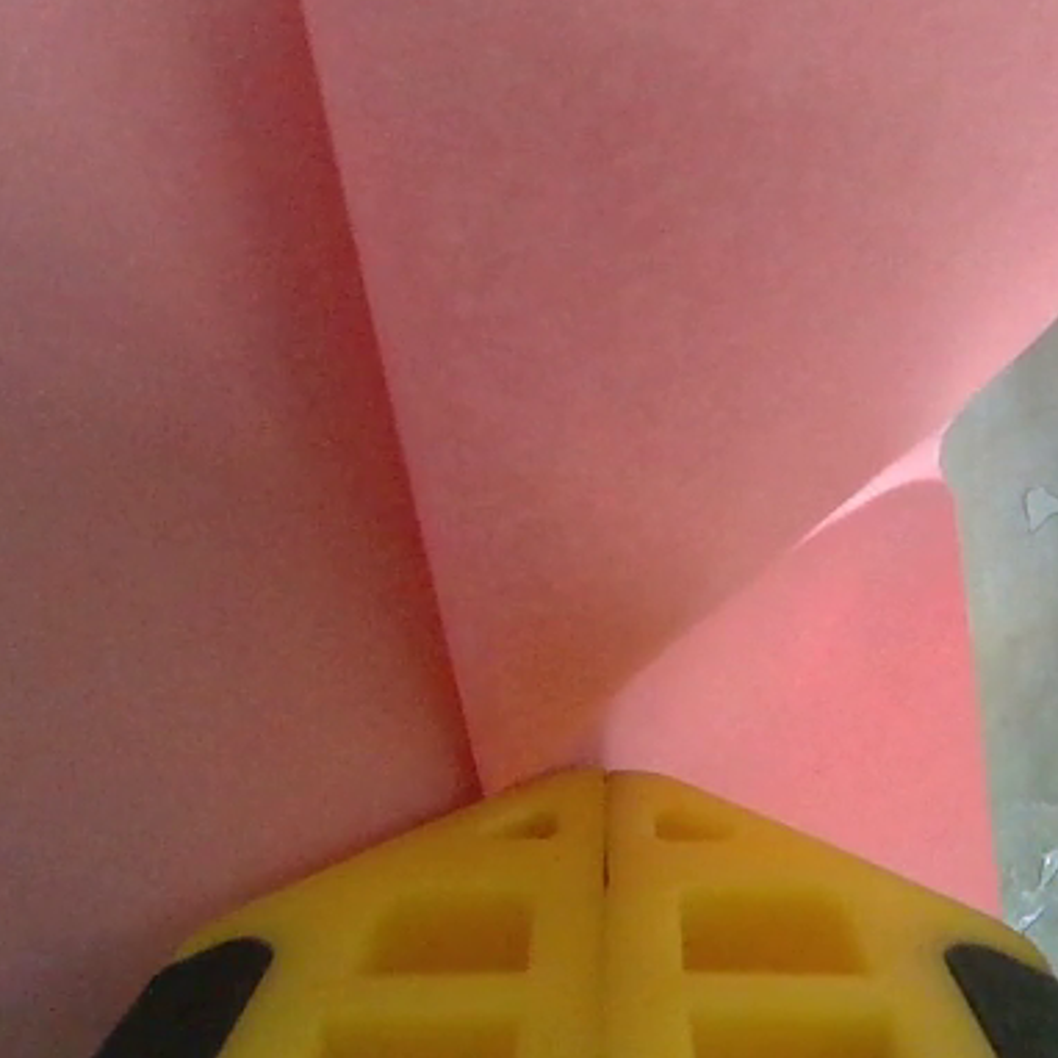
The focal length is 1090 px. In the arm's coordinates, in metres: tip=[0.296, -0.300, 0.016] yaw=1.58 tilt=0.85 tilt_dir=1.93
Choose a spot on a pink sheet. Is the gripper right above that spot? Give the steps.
Pink sheet: pixel (754, 81)
Where the gripper would land: (579, 814)
Gap right in the image: about 0.013 m
Gap up in the image: about 0.062 m
Image right, in the arm's axes = (cos(yaw), sin(yaw)) = (cos(1.58), sin(1.58)) = (-0.009, 1.000)
Image up, in the arm's axes = (-sin(yaw), cos(yaw)) = (-1.000, -0.009)
Move = gap right * image right + gap up * image up = 0.013 * (-0.009, 1.000) + 0.062 * (-1.000, -0.009) = (-0.062, 0.012) m
Goal = tip + move = (0.296, -0.300) + (-0.062, 0.012) = (0.234, -0.288) m
Distance to move = sqrt((-0.062)^2 + 0.012^2) = 0.063 m
Lined up (within 0.02 m)? 0.063 >= 0.02, so no
